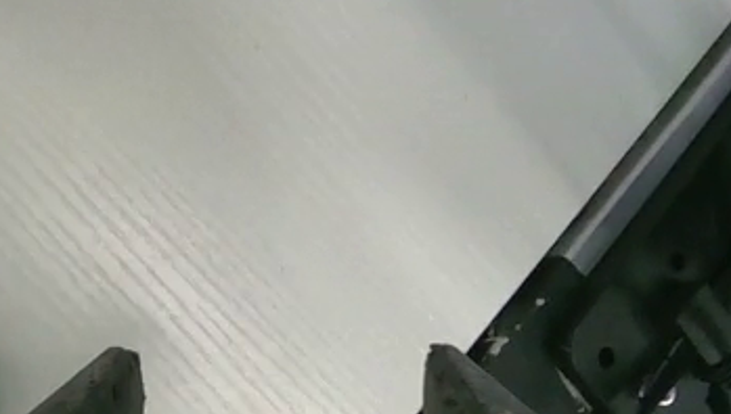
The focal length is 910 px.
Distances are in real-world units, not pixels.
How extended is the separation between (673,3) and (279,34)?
0.455 ft

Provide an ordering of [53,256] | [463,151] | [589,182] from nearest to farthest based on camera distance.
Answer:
[53,256]
[463,151]
[589,182]

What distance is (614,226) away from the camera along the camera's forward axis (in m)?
0.285

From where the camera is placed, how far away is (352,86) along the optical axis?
247mm

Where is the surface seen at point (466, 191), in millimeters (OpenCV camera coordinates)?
(28, -4, 262)

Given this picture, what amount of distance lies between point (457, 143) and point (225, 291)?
8.1 cm

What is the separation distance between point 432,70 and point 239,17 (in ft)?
0.190

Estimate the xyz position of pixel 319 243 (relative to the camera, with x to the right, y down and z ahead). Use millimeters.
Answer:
(-13, 10, 240)

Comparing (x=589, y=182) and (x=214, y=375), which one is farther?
(x=589, y=182)

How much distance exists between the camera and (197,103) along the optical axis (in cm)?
22.7

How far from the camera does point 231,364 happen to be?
22.6 centimetres

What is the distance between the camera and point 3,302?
0.202 metres

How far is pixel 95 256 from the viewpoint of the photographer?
0.696 ft

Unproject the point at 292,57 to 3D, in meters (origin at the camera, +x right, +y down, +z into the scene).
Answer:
(-0.020, -0.039, 0.239)

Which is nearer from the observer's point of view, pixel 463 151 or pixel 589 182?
pixel 463 151

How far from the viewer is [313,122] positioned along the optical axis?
241mm

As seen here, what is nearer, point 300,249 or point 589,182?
point 300,249

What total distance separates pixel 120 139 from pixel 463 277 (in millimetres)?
104

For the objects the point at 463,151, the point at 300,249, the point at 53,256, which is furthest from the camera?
the point at 463,151

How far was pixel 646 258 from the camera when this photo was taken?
280mm

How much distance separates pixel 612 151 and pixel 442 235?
0.067 meters

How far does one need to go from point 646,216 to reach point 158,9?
16.0cm

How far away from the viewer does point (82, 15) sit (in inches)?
8.46
